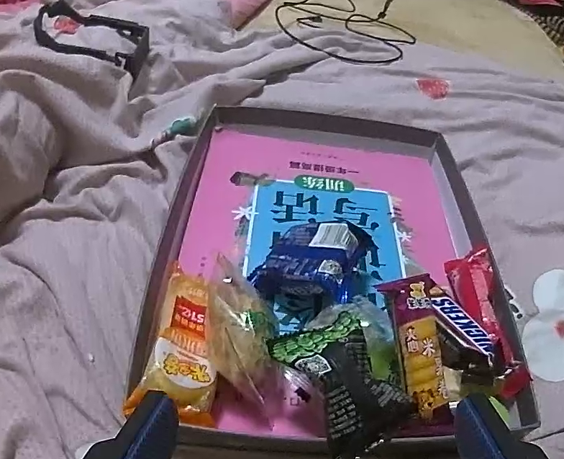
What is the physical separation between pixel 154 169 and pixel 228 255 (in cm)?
12.2

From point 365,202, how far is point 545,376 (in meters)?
0.199

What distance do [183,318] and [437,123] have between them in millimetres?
382

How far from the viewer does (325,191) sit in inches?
14.64

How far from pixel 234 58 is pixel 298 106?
13.6 centimetres

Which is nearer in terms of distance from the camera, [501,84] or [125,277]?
[125,277]

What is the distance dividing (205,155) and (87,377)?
0.216 meters

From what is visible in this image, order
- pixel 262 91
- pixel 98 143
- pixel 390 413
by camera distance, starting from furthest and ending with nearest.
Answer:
1. pixel 262 91
2. pixel 98 143
3. pixel 390 413

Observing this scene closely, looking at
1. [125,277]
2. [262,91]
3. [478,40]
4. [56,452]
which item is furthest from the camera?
[478,40]

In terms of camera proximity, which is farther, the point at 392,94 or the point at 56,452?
the point at 392,94

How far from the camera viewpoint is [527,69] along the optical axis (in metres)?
0.791

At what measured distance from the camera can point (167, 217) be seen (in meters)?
0.294

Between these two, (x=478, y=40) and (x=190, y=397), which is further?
(x=478, y=40)

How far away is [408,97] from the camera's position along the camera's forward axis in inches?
21.22

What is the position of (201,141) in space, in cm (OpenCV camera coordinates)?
(-6.9, -7.5, 37.0)

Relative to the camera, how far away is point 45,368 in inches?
9.66

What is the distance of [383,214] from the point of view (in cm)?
35.7

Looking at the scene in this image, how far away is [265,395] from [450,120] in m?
0.410

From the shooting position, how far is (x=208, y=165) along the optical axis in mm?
380

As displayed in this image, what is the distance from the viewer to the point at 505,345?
9.56 inches

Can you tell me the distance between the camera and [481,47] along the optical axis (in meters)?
0.849

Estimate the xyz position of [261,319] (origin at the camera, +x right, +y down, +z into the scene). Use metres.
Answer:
(-0.011, 0.045, 0.220)

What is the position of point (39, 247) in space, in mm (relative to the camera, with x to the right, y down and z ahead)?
(-184, 9, 300)
